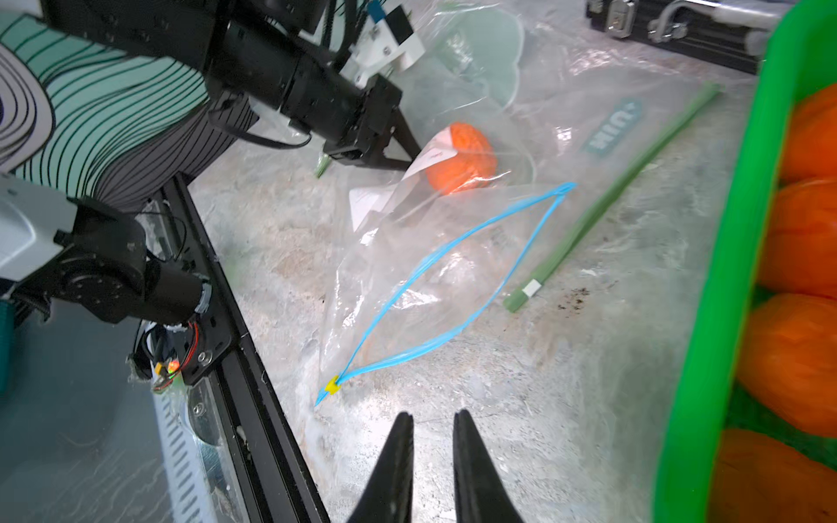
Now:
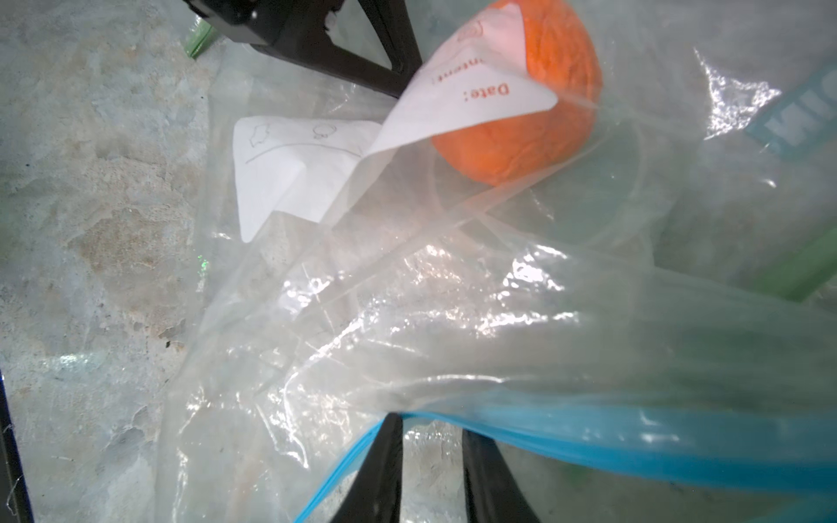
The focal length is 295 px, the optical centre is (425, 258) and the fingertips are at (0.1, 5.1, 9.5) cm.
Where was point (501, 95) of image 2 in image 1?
[440, 155]
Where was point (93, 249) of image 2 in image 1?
[283, 270]
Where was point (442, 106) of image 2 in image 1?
[422, 163]
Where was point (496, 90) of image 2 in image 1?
[438, 154]
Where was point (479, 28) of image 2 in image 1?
[435, 138]
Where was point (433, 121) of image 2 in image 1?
[419, 167]
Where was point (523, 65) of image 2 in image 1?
[451, 145]
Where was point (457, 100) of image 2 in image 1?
[426, 160]
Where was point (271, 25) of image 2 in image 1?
[368, 157]
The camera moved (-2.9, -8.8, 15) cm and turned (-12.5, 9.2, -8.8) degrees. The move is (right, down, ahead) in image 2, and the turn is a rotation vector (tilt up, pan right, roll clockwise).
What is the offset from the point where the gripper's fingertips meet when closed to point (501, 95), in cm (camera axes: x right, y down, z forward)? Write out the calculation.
Same point in image 1: (440, 155)
Lens distortion: small
With the camera's turn undone = (440, 155) rotated by (12.5, -9.2, 8.8) degrees = (414, 76)
Disparity in x = 414 - 501 = -87 px
Pixels from centre = 414 - 425 = -11 px
Depth = (focal length × move right - pixels from centre × move ahead) / disparity = (295 × (-2.9) - (-11) × 15) / (-87) = (-855.5 - (-165)) / (-87) = -690.5 / (-87) = 7.9 cm
Right of the camera ≈ 2.0 cm
Down from the camera ≈ -4.1 cm
Offset = (right, down, depth) - fingertips = (2.0, -4.1, 7.9) - (0.1, 5.1, 9.5) = (1.9, -9.2, -1.6) cm
Would the fingertips close on that exact spot? no
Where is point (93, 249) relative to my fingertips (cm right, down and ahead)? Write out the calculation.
Same point in image 1: (283, 270)
Lens distortion: small
With the camera's turn undone = (283, 270) rotated by (12.5, -9.2, 8.8) degrees = (220, 174)
Disparity in x = 220 - 93 = 127 px
Pixels from centre = 220 - 425 = -205 px
Depth = (focal length × move right - pixels from centre × move ahead) / disparity = (295 × (-2.9) - (-205) × 15) / 127 = (-855.5 - (-3075)) / 127 = 2219.5 / 127 = 17.5 cm
Right of the camera ≈ -19.9 cm
Down from the camera ≈ -0.5 cm
Offset = (right, down, depth) - fingertips = (-19.9, -0.5, 17.5) - (0.1, 5.1, 9.5) = (-20.0, -5.6, 8.0) cm
Would the fingertips close on that exact spot? no
